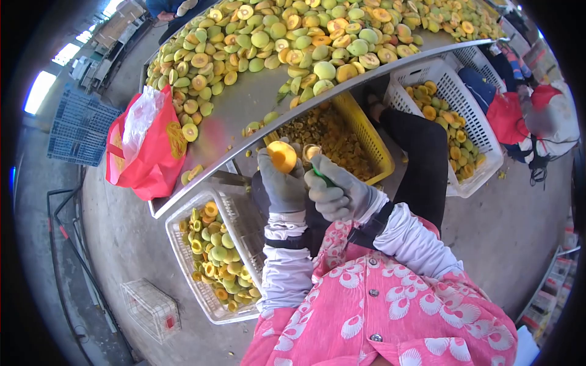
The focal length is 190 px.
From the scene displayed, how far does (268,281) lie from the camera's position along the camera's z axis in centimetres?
32.4

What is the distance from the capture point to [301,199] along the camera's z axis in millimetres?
362

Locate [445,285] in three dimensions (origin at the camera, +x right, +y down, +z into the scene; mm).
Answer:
(209, 136, 184)

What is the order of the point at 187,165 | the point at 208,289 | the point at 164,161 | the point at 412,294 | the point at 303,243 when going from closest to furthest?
the point at 412,294 → the point at 303,243 → the point at 164,161 → the point at 187,165 → the point at 208,289

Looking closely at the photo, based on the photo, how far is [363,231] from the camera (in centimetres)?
34.1

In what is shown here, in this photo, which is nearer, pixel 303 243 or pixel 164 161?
pixel 303 243

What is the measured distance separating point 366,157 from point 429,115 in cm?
34.4

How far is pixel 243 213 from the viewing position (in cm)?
78.6

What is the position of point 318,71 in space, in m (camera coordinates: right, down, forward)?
(0.046, -0.308, 0.411)

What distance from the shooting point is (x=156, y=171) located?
48.8 cm

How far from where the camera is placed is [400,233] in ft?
0.943

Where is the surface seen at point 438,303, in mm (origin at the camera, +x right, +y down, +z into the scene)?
(172, 140, 155)

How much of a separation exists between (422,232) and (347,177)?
17.0 cm

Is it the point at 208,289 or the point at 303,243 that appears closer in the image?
the point at 303,243

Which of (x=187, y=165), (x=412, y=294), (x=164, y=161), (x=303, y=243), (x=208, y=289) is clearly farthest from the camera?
(x=208, y=289)

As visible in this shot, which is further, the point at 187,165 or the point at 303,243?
the point at 187,165

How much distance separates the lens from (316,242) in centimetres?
37.7

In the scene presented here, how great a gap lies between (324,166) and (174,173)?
0.522 meters

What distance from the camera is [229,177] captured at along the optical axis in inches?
30.21

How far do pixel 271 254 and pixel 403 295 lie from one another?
23.7cm

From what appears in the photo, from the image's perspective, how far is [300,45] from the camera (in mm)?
462

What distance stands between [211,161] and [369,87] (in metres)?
0.805

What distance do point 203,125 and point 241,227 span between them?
0.421 meters
